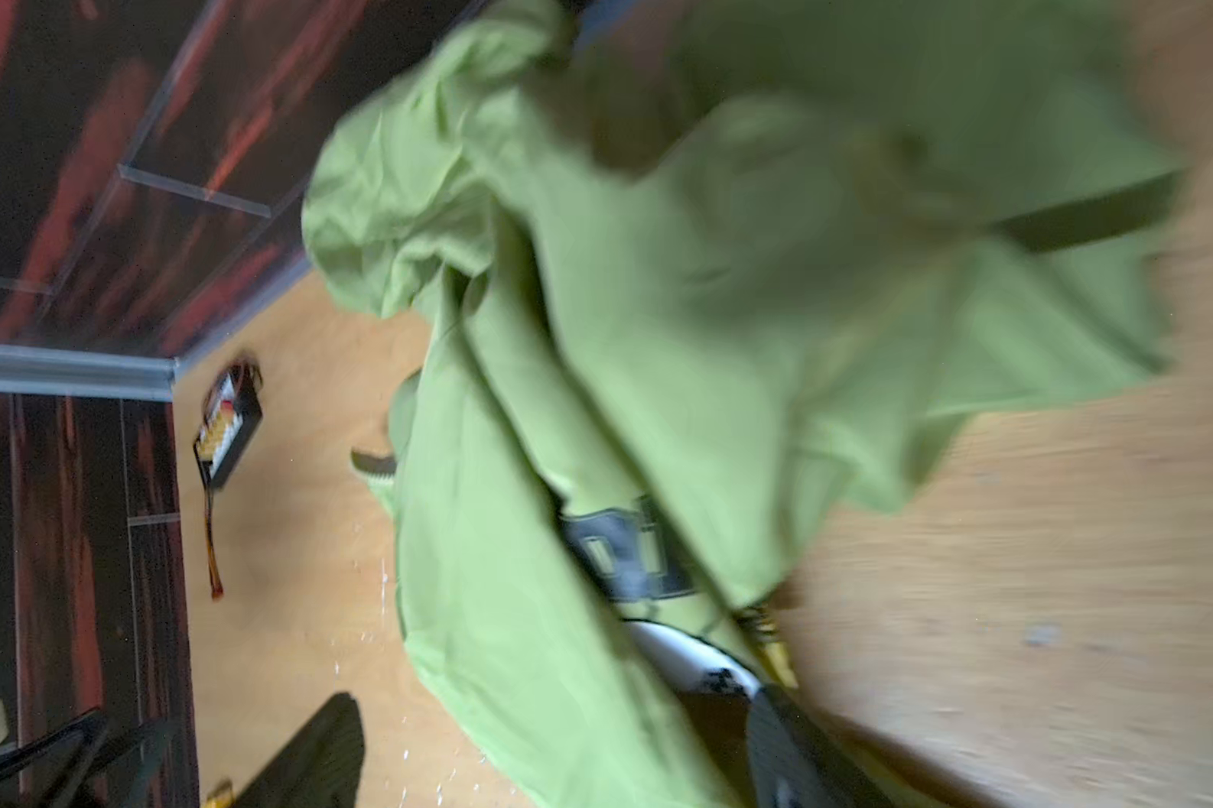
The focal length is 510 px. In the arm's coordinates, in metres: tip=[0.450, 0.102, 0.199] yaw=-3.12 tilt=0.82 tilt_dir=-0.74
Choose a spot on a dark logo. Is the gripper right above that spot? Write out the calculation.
Dark logo: at (628, 550)
Going straight down, the gripper lands at: (744, 586)
Offset right in the image ≈ -0.032 m
Offset up in the image ≈ 0.013 m
Image right, in the arm's axes = (cos(yaw), sin(yaw)) = (cos(-3.12), sin(-3.12)) = (-1.000, -0.022)
Image up, in the arm's axes = (-sin(yaw), cos(yaw)) = (0.022, -1.000)
Move = offset right · image right + offset up · image up = -0.032 · (-1.000, -0.022) + 0.013 · (0.022, -1.000) = (0.032, -0.012) m
New position = tip + move = (0.450, 0.102) + (0.032, -0.012) = (0.482, 0.090) m
Length of the move = √(0.032² + (-0.012)²) = 0.034 m
Lined up (within 0.02 m)? 0.034 ≥ 0.02, so no
